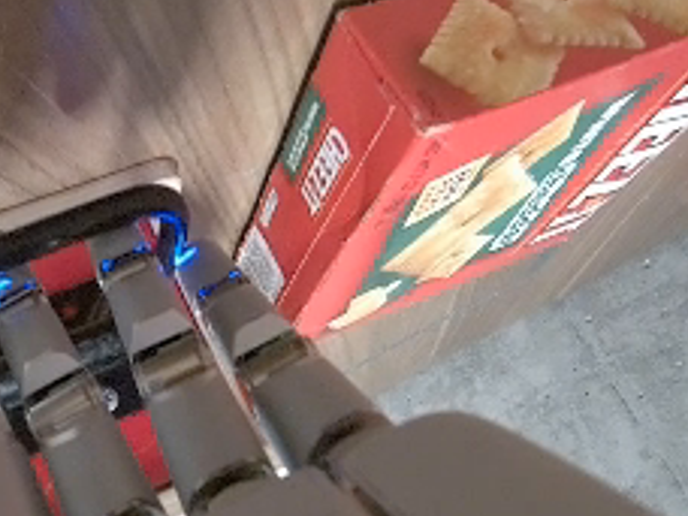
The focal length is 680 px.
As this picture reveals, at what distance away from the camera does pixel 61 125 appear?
195 mm

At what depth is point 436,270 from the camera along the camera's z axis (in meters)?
0.35

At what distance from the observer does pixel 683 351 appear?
3.332 feet

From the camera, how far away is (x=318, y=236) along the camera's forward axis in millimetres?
269

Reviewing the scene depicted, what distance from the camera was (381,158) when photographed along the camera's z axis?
9.04 inches

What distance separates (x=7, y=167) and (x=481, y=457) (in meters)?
0.17

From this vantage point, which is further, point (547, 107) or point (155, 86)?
point (547, 107)

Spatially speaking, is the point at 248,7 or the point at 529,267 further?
the point at 529,267

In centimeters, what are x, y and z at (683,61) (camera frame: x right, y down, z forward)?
(10.9, -5.9, 29.2)

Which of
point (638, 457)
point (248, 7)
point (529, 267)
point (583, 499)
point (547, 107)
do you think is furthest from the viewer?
point (638, 457)

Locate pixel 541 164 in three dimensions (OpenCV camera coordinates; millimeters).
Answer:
(70, -31, 305)

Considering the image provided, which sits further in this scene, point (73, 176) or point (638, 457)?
point (638, 457)

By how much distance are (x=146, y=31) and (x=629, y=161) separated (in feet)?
0.81

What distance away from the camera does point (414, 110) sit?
8.57 inches

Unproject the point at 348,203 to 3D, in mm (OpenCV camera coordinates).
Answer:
(-1, -17, 249)

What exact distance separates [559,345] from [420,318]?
1.291ft

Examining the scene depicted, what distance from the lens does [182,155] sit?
245 mm

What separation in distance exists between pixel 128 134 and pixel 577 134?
170mm

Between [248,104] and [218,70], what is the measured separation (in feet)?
0.08

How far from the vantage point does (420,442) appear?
86mm

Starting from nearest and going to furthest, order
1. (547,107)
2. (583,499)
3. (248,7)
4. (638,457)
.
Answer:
(583,499) → (248,7) → (547,107) → (638,457)

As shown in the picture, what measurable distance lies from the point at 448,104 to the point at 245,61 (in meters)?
0.06

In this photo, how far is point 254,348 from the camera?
0.12m
